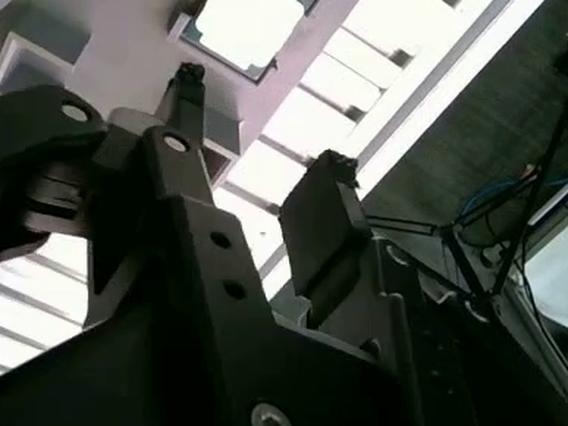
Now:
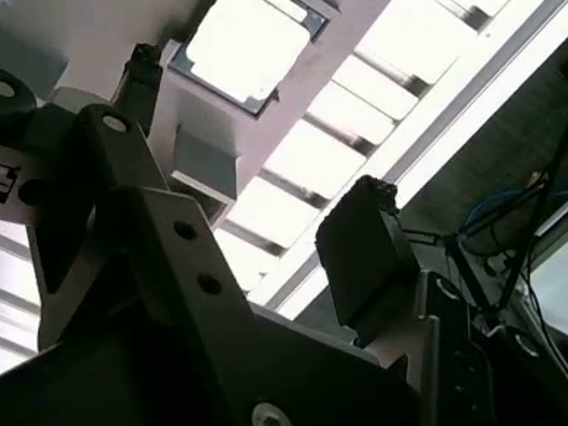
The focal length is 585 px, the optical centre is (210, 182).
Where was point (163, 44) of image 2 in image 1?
[176, 19]
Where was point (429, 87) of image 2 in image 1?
[410, 58]
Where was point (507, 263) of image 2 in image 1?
[502, 254]
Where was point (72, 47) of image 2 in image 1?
[95, 21]
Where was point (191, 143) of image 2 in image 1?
hidden
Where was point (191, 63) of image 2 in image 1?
[200, 34]
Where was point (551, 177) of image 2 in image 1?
[544, 168]
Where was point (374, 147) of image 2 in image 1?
[363, 114]
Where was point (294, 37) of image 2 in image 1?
[290, 11]
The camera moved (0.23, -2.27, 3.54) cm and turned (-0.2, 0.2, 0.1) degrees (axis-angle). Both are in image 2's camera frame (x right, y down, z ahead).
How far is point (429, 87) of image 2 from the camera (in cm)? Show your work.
In image 1: (410, 58)
Lens distortion: small
Without the rotation = (410, 58) rotated by (0.2, -0.2, -0.1) degrees = (408, 56)
Shift in y = 56 - 87 = -31 px
Pixels from centre = 56 - 182 = -126 px
Depth = (focal length · move down - pixels from centre · move ahead) / shift = (585 · (-2.27) - (-126) · 3.54) / (-31) = (-1327.95 - (-446.04)) / (-31) = -881.91 / (-31) = 28.4 cm
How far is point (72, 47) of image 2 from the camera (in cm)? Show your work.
In image 1: (95, 21)
Lens distortion: small
Without the rotation = (95, 21) rotated by (0.2, -0.2, -0.1) degrees = (92, 19)
Shift in y = 19 - 47 = -28 px
Pixels from centre = 19 - 182 = -163 px
Depth = (focal length · move down - pixels from centre · move ahead) / shift = (585 · (-2.27) - (-163) · 3.54) / (-28) = (-1327.95 - (-577.02)) / (-28) = -750.93 / (-28) = 26.8 cm
